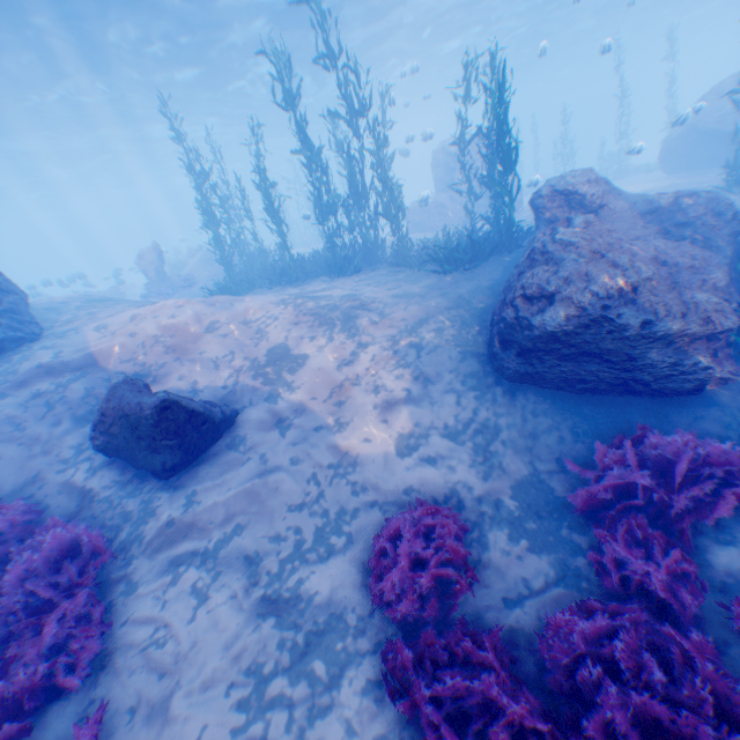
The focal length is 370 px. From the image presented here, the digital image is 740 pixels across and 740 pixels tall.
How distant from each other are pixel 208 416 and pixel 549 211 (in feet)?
29.4

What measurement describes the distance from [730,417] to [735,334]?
228 centimetres

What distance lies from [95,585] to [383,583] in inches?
149

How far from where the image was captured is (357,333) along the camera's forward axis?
8.26 meters

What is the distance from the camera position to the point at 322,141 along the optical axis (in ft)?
187

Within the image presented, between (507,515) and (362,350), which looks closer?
(507,515)

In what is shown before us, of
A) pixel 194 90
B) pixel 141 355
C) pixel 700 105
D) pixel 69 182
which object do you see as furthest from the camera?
pixel 69 182

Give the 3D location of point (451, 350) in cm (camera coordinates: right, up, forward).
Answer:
(164, 38, 746)

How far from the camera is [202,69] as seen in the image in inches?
973

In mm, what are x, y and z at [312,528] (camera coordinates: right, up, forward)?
(-815, -2264, 5270)

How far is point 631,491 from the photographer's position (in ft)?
15.6

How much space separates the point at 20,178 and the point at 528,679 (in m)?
56.5

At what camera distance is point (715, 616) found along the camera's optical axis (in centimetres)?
364

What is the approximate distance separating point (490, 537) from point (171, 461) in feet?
16.7

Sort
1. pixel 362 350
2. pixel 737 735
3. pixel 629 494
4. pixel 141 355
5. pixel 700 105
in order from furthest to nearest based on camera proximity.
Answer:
pixel 700 105 > pixel 141 355 > pixel 362 350 > pixel 629 494 > pixel 737 735

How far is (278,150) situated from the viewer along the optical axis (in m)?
55.8

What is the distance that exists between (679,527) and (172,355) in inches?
363

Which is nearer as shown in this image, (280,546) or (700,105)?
(280,546)

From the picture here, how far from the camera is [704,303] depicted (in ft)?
18.5

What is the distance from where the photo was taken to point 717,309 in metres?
5.60

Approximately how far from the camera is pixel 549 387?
6449mm

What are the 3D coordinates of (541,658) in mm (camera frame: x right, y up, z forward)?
(1770, -2974, 3814)

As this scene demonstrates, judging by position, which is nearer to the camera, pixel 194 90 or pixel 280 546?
pixel 280 546
